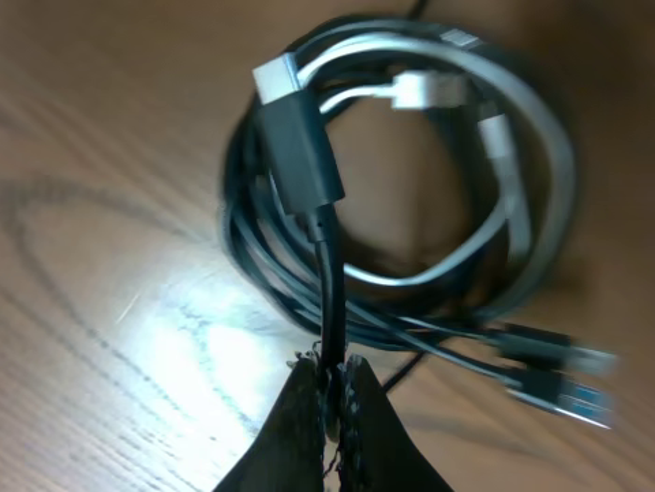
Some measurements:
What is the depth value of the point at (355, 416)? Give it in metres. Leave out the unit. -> 0.073
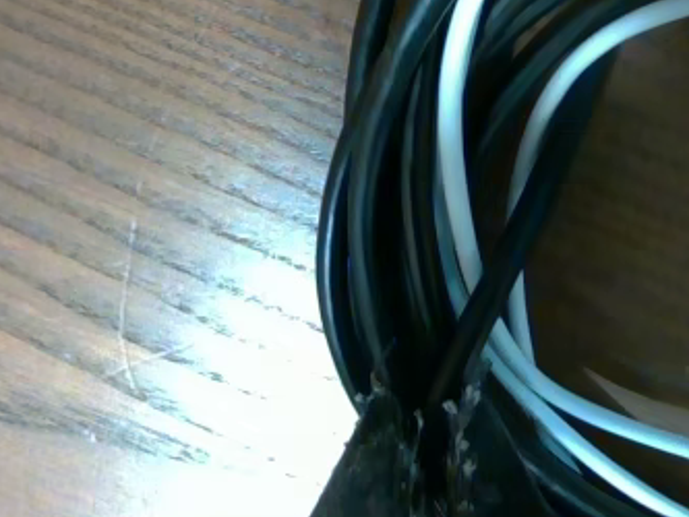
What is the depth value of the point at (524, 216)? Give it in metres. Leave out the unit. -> 0.093
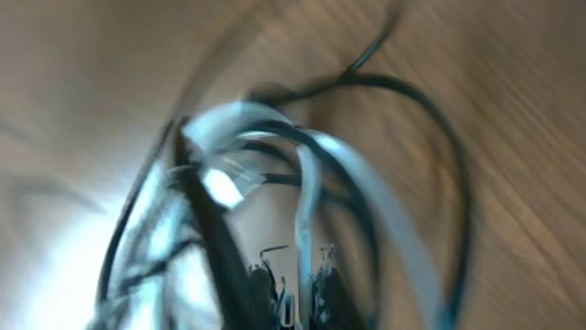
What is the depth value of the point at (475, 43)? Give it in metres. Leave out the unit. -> 0.328
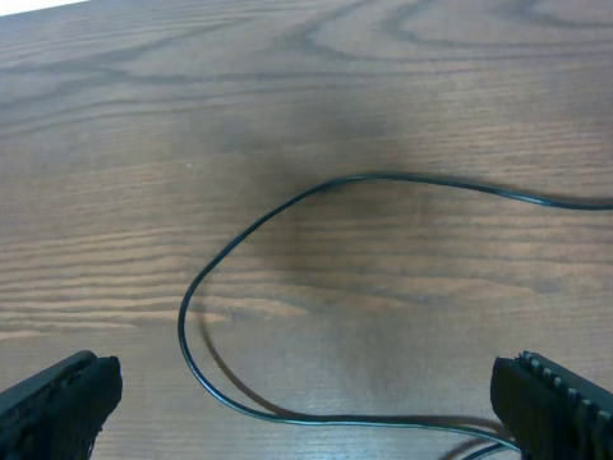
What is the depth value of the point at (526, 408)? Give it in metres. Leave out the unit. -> 0.083
